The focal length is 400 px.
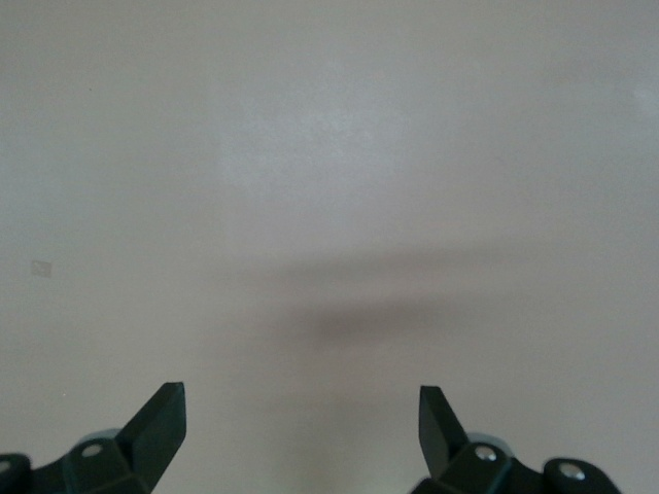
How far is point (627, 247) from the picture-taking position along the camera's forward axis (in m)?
0.536

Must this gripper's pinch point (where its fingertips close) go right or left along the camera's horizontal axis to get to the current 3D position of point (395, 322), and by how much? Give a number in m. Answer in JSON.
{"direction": "right", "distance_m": 0.101}

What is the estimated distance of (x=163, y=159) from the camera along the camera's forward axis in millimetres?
543

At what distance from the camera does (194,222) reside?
55.4 cm

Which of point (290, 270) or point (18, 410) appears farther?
point (18, 410)

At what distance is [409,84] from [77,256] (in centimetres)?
52.0

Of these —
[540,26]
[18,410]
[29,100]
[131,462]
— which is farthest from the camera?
[18,410]

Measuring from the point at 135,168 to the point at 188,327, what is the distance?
0.776ft

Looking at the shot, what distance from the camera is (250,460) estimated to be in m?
0.601

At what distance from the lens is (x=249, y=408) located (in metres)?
0.589

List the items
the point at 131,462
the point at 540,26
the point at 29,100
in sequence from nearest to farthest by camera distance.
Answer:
the point at 131,462
the point at 540,26
the point at 29,100

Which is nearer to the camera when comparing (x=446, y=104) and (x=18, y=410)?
(x=446, y=104)

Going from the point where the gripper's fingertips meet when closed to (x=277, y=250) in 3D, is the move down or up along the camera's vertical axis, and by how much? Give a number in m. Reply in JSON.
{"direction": "up", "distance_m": 0.057}

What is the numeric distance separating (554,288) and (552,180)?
0.486 ft

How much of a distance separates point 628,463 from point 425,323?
1.203ft

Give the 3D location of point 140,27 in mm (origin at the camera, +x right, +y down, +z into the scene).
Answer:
(-253, -292, 520)

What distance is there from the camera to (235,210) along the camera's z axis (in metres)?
0.549

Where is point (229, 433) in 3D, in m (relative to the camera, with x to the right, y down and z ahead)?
(-0.155, 0.279, 0.596)

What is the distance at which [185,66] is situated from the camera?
1.722 ft

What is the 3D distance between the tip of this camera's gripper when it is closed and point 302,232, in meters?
0.396

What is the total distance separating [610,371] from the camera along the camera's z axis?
560 mm

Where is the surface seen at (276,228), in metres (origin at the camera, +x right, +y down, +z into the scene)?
(-0.077, -0.027, 0.551)

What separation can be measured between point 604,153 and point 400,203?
0.905 ft

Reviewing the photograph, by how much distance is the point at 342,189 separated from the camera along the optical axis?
21.25 inches

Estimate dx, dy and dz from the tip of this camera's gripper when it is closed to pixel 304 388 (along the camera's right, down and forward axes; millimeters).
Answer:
(-30, 145, 418)

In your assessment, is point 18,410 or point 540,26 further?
point 18,410

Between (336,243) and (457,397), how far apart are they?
0.286 m
